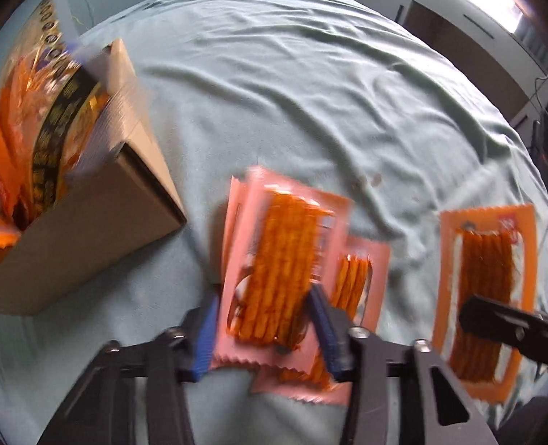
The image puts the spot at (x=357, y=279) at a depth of 119 mm.
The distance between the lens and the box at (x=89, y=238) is 87 mm.
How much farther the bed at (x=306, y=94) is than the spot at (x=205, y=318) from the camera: 85 mm.
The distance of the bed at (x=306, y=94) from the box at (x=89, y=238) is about 191 mm.
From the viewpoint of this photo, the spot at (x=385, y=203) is 144 mm away.
